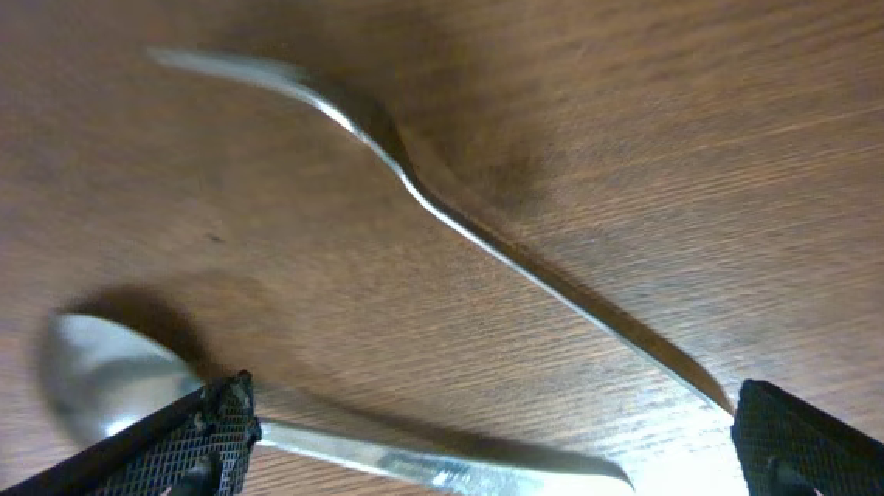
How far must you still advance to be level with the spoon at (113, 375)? about 1.8in
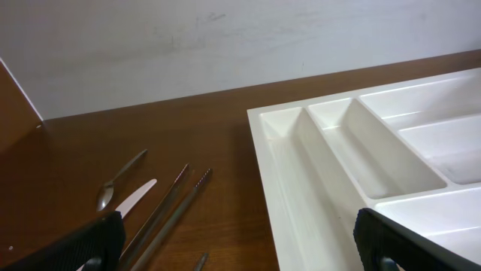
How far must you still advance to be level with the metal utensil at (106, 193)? about 8.4in
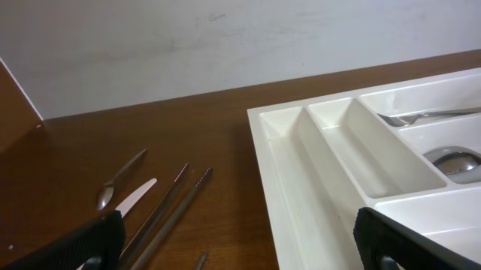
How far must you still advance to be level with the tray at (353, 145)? about 10.2in
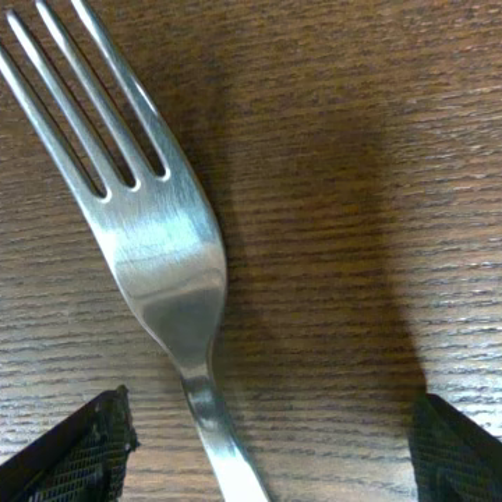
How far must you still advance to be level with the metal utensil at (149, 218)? about 0.7in
